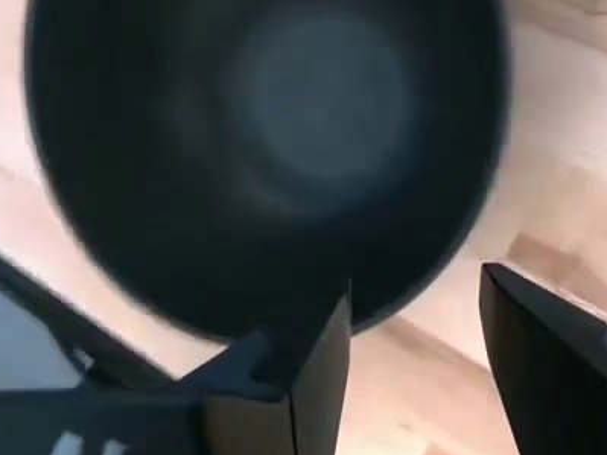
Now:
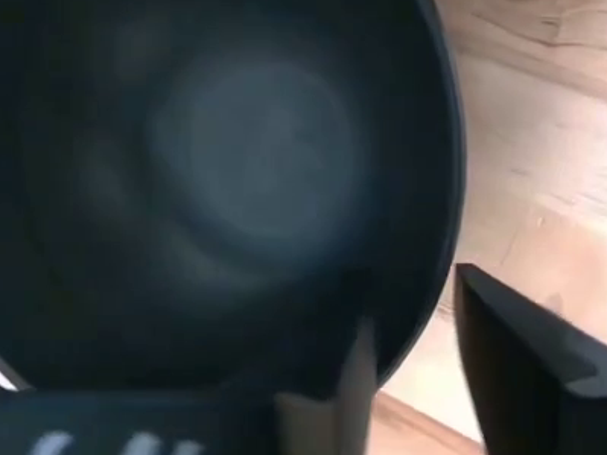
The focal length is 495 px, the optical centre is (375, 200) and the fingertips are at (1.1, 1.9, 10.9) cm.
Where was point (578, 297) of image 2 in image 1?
[600, 245]
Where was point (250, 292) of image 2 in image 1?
[298, 223]
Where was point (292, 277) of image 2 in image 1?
[336, 211]
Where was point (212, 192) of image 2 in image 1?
[269, 132]
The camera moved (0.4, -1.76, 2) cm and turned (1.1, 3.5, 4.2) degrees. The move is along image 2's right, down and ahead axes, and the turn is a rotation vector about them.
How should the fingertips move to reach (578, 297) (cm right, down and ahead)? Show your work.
Match in image 1: (600, 245)
Lens distortion: small
With the camera's turn undone = (600, 245) rotated by (-1.1, -3.5, -4.2) degrees = (568, 238)
Parallax in y = 238 - 297 = -59 px
Pixels from centre = 238 - 200 = 38 px
Depth = (focal length * move down - pixels from centre * move ahead) / parallax = (495 * (-1.76) - 38 * 2) / (-59) = (-871.2 - 76) / (-59) = -947.2 / (-59) = 16.1 cm
Right of the camera = (x - centre x) * depth / focal length = (578 - 375) * 16.1 / 495 = 6.6 cm
Down from the camera = (y - centre y) * depth / focal length = (297 - 200) * 16.1 / 495 = 3.2 cm
Offset = (right, down, depth) - fingertips = (6.6, 3.2, 16.1) - (1.1, 1.9, 10.9) = (5.5, 1.3, 5.2) cm
Between the fingers? no
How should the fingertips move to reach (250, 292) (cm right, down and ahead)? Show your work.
Match in image 1: (298, 223)
Lens distortion: small
With the camera's turn undone = (298, 223) rotated by (-1.1, -3.5, -4.2) degrees = (269, 240)
Parallax in y = 240 - 292 = -52 px
Pixels from centre = 240 - 200 = 40 px
Depth = (focal length * move down - pixels from centre * move ahead) / parallax = (495 * (-1.76) - 40 * 2) / (-52) = (-871.2 - 80) / (-52) = -951.2 / (-52) = 18.3 cm
Right of the camera = (x - centre x) * depth / focal length = (250 - 375) * 18.3 / 495 = -4.6 cm
Down from the camera = (y - centre y) * depth / focal length = (292 - 200) * 18.3 / 495 = 3.4 cm
Offset = (right, down, depth) - fingertips = (-4.6, 3.4, 18.3) - (1.1, 1.9, 10.9) = (-5.7, 1.5, 7.4) cm
Between the fingers? no
